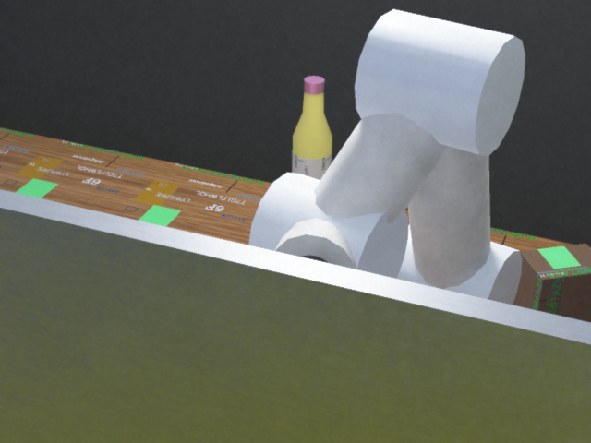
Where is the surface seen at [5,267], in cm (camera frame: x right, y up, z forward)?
(-19.5, -3.1, 66.3)

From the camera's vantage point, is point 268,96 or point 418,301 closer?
point 418,301

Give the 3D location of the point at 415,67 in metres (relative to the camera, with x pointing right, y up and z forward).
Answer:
(0.103, 0.133, 0.853)

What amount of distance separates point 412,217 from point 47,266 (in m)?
0.457

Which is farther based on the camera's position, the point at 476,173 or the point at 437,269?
the point at 437,269

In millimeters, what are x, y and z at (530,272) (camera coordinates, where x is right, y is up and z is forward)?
(282, -61, 1185)

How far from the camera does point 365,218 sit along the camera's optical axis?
90.7 cm

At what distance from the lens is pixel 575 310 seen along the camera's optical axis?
1192 mm

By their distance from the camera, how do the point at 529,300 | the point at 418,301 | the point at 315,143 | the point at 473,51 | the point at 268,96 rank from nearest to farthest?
the point at 418,301 < the point at 473,51 < the point at 529,300 < the point at 315,143 < the point at 268,96

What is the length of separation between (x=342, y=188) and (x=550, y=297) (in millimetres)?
389

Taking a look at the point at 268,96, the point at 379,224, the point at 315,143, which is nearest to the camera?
the point at 379,224

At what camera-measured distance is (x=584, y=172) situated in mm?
1820

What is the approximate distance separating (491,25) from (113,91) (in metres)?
0.831

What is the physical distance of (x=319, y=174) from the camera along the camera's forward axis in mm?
1502

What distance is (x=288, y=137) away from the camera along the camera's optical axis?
6.616 ft

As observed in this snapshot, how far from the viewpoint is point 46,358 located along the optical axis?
0.693 meters

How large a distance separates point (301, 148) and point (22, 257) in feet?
2.826

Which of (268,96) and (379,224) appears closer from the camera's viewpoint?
(379,224)

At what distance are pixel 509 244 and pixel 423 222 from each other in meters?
0.554

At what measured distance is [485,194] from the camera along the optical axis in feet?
3.195

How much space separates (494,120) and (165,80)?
1.282 meters

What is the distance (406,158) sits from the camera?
886 millimetres

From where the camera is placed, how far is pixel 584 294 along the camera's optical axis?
3.881ft
